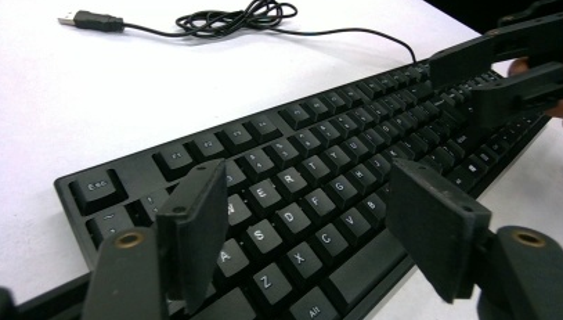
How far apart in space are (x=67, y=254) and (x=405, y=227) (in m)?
0.143

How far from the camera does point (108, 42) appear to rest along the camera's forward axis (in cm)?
24.0

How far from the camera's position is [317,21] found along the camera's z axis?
1.181 feet

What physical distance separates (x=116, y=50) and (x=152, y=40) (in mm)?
32

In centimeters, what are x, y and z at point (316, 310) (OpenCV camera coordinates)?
(1.5, 6.4, 12.7)

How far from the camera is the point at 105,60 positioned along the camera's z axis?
0.225 m

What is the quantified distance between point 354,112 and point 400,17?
0.308m

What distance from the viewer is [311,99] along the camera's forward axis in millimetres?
224

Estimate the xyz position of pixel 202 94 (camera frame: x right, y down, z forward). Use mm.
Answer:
(-59, -49, 226)

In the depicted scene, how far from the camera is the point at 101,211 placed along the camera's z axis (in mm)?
130

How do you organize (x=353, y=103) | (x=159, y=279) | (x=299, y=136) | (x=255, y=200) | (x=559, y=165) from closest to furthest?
(x=159, y=279)
(x=255, y=200)
(x=299, y=136)
(x=353, y=103)
(x=559, y=165)

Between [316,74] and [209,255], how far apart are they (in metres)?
0.235

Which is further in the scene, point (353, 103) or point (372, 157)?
point (353, 103)

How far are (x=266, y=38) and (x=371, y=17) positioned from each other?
190 millimetres

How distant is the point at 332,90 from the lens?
0.237 meters

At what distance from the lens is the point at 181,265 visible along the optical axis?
0.226 ft

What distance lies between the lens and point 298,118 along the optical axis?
19.8 cm

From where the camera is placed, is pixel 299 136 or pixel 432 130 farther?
pixel 432 130

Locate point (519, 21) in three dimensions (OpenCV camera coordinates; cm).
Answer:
(16.2, -9.4, 20.1)

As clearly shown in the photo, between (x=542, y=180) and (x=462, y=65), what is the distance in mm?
151

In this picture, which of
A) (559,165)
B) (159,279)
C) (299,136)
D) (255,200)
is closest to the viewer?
(159,279)

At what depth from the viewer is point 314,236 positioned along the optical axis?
5.87 inches

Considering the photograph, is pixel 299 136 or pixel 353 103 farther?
pixel 353 103
